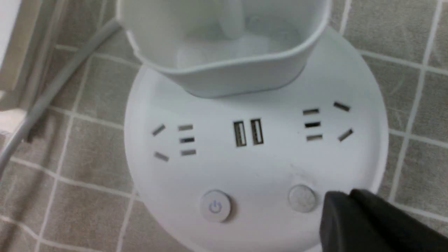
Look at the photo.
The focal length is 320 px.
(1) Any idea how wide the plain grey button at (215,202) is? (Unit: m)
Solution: 0.015 meters
